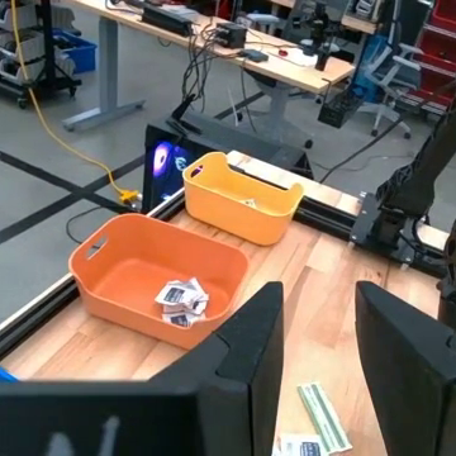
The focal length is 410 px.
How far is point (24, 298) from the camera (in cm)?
150.1
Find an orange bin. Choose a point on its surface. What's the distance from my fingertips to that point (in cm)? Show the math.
Where the fingertips would meet: at (322, 303), depth ≈ 11.0 cm
Orange bin: at (150, 253), depth ≈ 60.5 cm
Ahead = object depth − fingertip depth = 60.5 − 11.0 = 49.5 cm
Right of the fingertips ≈ -20.9 cm
Down from the fingertips ≈ 1.4 cm
Distance = √(ahead² + right² + down²) = √(49.5² + (-20.9)² + 1.4²) = 53.7 cm
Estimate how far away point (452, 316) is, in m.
0.43
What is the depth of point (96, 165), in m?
2.32
